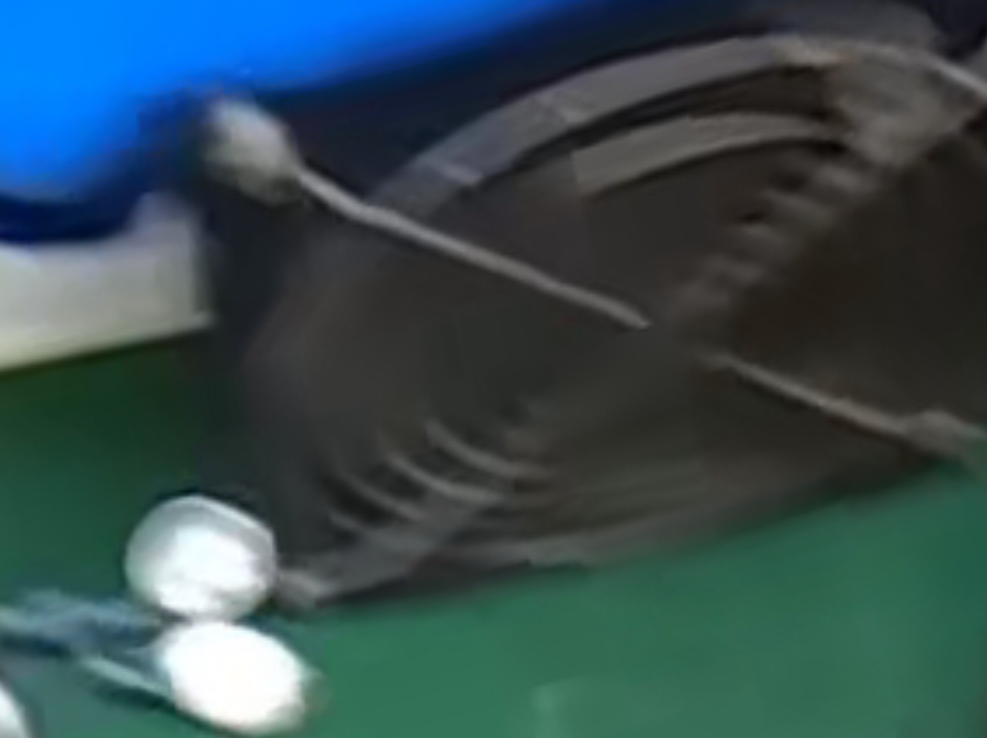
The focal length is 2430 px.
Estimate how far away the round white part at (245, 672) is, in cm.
36.5
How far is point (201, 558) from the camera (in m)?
0.376
